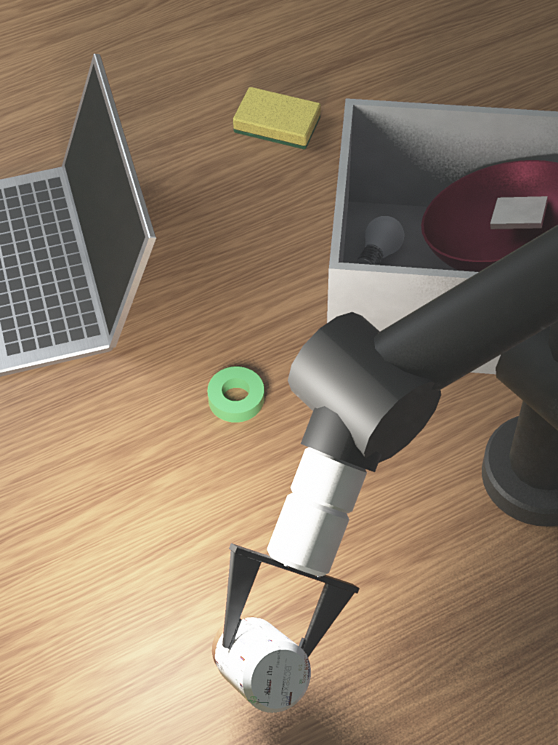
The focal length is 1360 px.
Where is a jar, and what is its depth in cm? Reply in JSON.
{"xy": [263, 666], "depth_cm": 120.5}
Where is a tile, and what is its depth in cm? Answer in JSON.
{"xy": [519, 212], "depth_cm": 159.2}
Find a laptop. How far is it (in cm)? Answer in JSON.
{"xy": [73, 243], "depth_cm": 167.8}
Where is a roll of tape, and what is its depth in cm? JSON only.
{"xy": [237, 407], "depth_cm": 152.7}
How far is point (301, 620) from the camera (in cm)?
139.8
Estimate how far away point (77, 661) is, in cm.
137.4
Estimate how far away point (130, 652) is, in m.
1.379
